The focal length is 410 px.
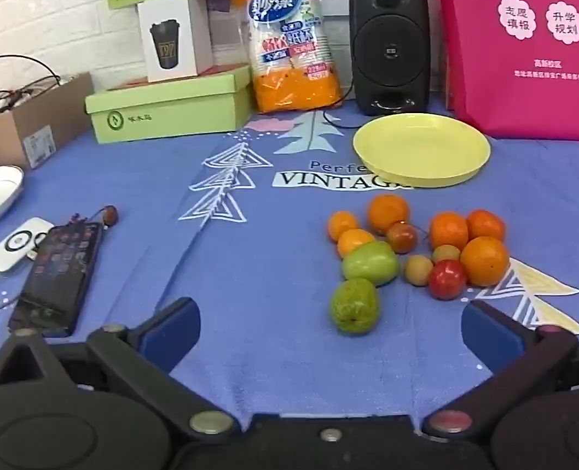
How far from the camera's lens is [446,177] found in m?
0.444

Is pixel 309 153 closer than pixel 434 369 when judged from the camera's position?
No

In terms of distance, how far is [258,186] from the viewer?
500 millimetres

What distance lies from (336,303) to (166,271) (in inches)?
6.79

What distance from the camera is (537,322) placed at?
0.267m

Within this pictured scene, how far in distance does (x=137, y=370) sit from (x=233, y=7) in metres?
0.754

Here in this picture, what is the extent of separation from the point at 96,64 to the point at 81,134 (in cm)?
16.6

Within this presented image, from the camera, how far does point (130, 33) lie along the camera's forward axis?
28.39 inches

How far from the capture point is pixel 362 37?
1.888ft

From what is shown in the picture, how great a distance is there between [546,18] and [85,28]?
2.922 feet

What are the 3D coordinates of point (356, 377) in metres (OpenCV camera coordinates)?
(0.045, 0.100, 0.271)

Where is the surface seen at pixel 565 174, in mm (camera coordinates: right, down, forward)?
(365, -75, 447)

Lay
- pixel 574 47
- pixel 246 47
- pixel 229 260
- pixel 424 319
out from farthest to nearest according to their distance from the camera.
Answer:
pixel 246 47
pixel 574 47
pixel 229 260
pixel 424 319

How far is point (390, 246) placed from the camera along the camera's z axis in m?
0.340

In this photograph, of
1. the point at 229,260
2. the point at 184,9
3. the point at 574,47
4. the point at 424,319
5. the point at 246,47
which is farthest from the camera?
the point at 246,47

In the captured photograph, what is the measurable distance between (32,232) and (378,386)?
0.443 m

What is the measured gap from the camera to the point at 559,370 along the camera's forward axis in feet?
0.237

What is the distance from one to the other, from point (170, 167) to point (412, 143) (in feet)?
1.146

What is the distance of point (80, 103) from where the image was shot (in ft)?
2.441

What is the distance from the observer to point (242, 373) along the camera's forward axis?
28.4cm

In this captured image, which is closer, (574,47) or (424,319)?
(424,319)

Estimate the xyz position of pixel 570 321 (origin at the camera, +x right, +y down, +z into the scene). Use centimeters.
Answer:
(21.8, 7.3, 26.0)

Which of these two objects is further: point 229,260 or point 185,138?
point 185,138
